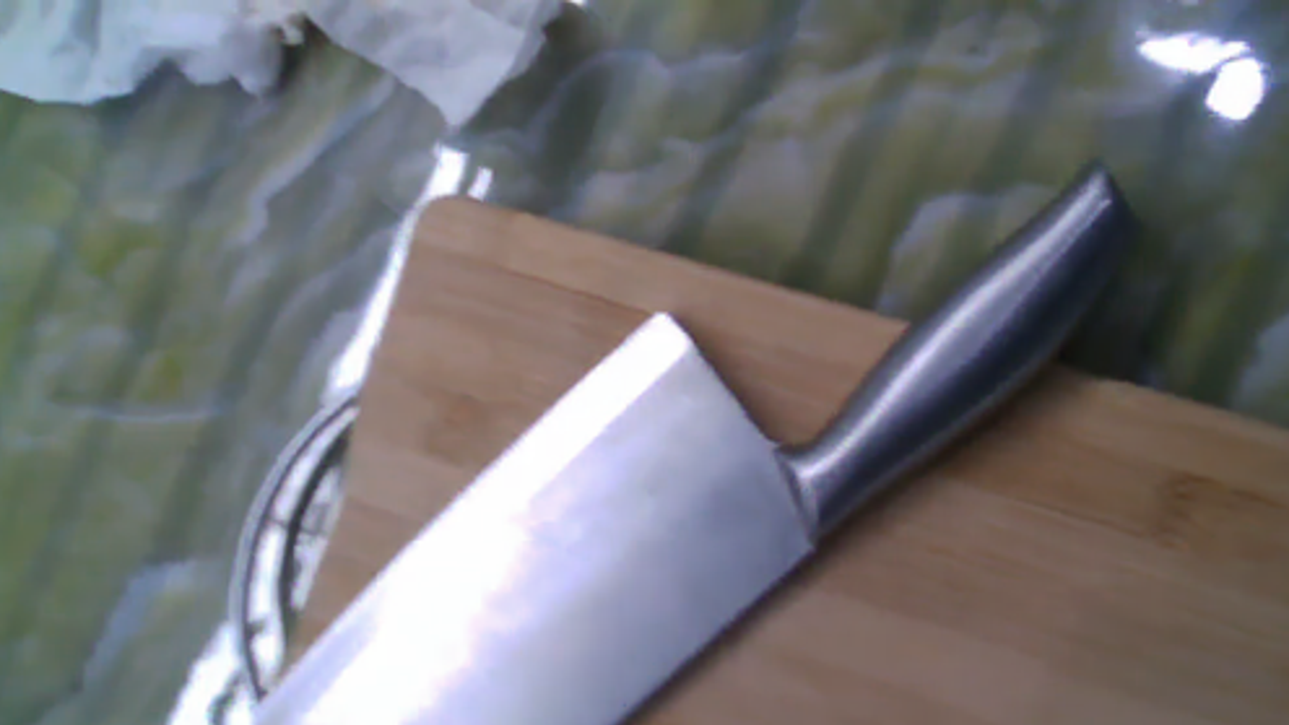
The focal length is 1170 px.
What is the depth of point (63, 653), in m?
0.400
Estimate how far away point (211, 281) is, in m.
0.393
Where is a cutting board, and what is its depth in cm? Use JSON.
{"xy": [1170, 622], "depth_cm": 31.9}
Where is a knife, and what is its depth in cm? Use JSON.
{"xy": [632, 523], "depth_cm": 34.1}
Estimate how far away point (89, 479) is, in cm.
40.0
